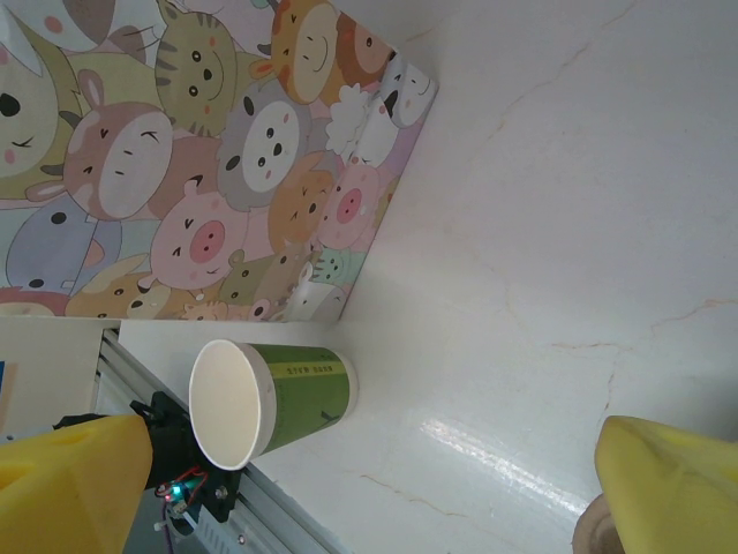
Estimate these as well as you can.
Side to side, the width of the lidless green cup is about 73 millimeters.
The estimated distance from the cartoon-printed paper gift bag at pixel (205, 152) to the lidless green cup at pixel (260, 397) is 152 millimeters.
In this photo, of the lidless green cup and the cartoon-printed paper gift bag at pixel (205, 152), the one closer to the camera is the cartoon-printed paper gift bag.
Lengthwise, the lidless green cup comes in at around 122 millimeters.
